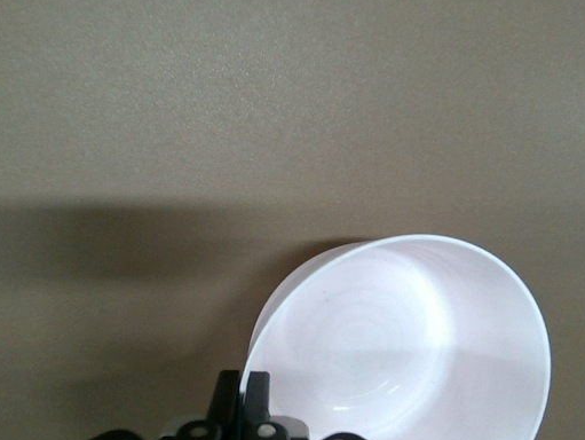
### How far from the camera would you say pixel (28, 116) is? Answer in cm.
14.6 centimetres.

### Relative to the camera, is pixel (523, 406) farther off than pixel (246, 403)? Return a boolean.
True

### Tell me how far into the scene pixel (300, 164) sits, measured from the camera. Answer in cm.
17.3 centimetres.

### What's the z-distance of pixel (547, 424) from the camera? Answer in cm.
22.5 centimetres.

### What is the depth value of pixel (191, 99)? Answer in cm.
15.9 centimetres.

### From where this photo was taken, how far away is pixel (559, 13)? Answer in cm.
19.2 centimetres.

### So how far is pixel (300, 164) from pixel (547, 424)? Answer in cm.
18.3 centimetres.

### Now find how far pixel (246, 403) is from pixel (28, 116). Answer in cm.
12.0 centimetres.

